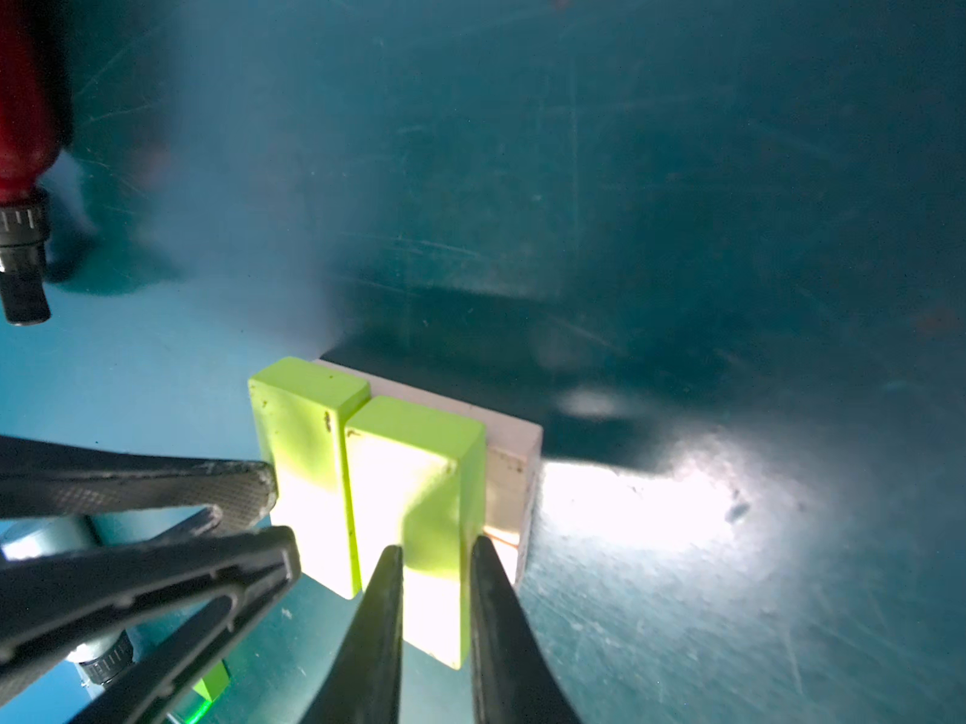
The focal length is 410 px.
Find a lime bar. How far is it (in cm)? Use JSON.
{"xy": [416, 450], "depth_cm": 8.4}
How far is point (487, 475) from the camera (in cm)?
9.5
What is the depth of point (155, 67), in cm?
12.9
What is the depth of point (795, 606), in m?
0.087
